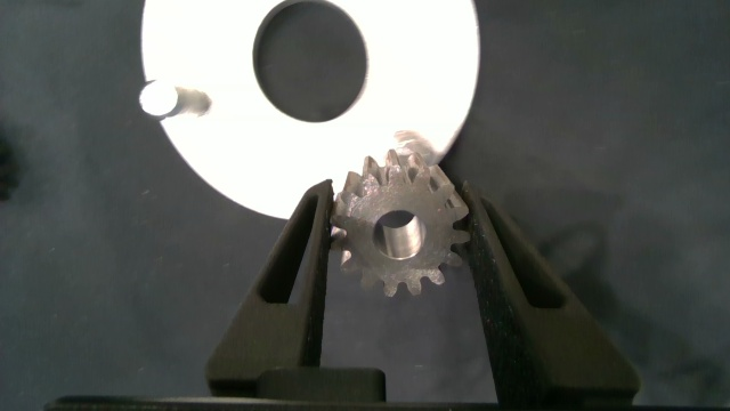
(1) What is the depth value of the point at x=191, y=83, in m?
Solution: 0.156 m
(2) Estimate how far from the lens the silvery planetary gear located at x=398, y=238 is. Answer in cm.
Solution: 11.9 cm
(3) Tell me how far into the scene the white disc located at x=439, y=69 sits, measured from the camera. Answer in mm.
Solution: 156 mm
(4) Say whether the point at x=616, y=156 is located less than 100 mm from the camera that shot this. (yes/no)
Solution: no
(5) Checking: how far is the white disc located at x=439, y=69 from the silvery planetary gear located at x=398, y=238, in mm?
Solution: 80 mm
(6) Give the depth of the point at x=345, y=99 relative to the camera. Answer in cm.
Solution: 16.2 cm
